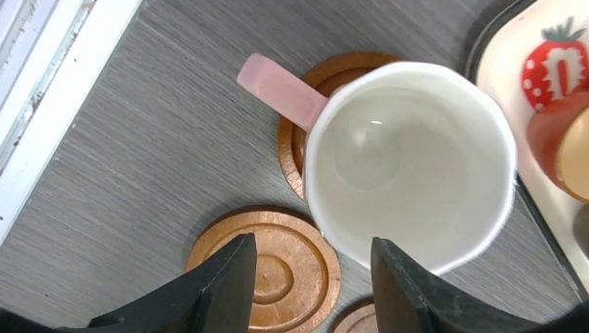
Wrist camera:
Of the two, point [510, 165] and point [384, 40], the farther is point [384, 40].
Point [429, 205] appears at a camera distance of 7.7 in.
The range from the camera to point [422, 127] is 8.1 in.
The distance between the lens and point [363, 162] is 9.9 in.
